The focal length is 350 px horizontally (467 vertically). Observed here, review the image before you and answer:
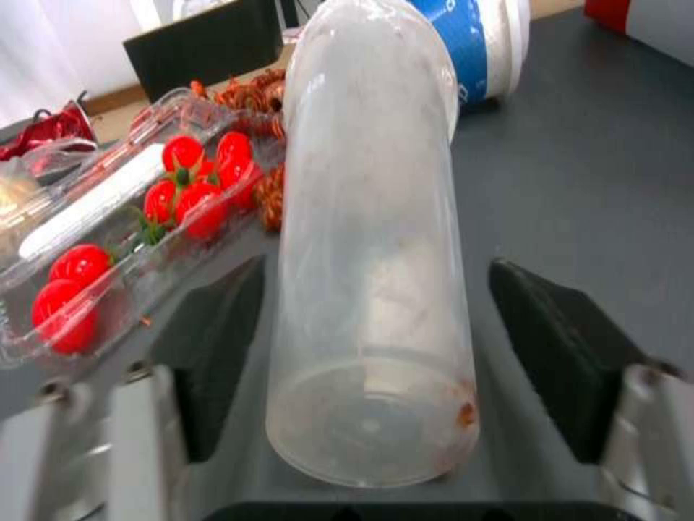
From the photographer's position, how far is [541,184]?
0.647 ft

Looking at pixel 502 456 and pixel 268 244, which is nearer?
pixel 502 456

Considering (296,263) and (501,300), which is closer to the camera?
(296,263)

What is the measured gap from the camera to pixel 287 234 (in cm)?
12.4

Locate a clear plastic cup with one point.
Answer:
[372, 239]

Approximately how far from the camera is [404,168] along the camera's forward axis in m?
0.116

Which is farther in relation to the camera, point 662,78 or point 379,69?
point 662,78

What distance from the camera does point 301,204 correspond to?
0.122m

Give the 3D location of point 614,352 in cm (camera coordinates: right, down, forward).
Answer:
(6.5, 1.6, 8.7)

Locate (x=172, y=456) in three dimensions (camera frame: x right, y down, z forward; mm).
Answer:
(-38, 31, 74)

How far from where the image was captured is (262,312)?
18.9 cm

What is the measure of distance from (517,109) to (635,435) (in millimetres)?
223

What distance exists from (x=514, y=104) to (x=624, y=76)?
74 mm

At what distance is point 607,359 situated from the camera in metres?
0.085

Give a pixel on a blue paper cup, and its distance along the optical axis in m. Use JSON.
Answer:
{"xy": [481, 51], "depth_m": 0.232}

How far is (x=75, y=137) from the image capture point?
0.421m

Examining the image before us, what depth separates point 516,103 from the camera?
266 millimetres

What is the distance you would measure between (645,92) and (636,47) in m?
0.070

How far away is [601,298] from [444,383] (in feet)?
0.309
